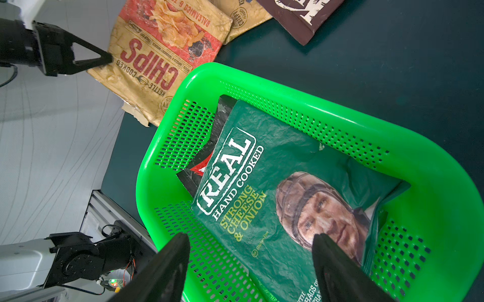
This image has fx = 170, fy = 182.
Please say which is farther from the gripper's fingertips: the green basket seen at 429,256 or the tan CHIPS bag seen at 169,36.
(a) the tan CHIPS bag
(b) the green basket
-> (a)
The dark green REAL bag seen at 283,190 must be brought in line with the gripper. Does it move left or right in the image?
(a) left
(b) right
-> (a)
The dark green REAL bag seen at 283,190 is the goal: which vertical direction on screen gets the green basket seen at 429,256 there?
(a) down
(b) up
-> (b)
If the dark green REAL bag seen at 283,190 stays put, does the green basket seen at 429,256 need a nudge closer to the camera or farther from the camera to meet it?
(a) farther
(b) closer
-> (a)
